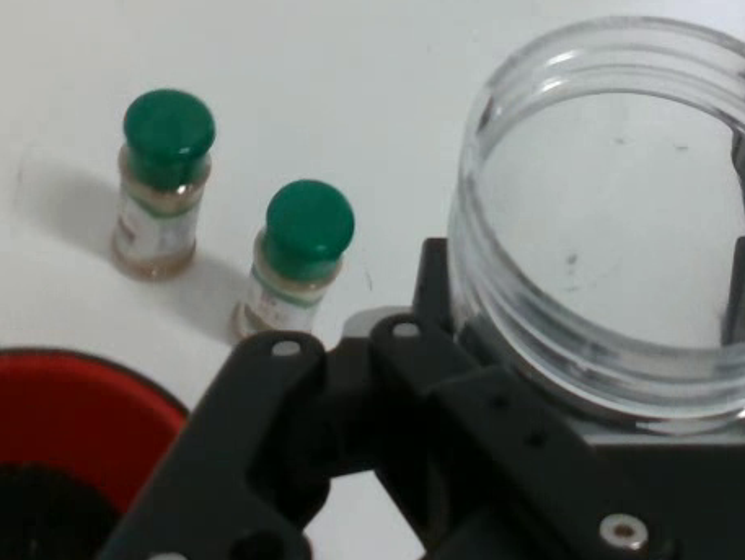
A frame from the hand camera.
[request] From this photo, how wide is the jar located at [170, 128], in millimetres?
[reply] 34 mm
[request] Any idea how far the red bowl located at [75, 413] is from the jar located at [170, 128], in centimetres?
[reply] 11.7 cm
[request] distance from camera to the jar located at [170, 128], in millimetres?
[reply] 403 mm
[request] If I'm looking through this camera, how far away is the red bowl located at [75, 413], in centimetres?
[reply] 38.5 cm
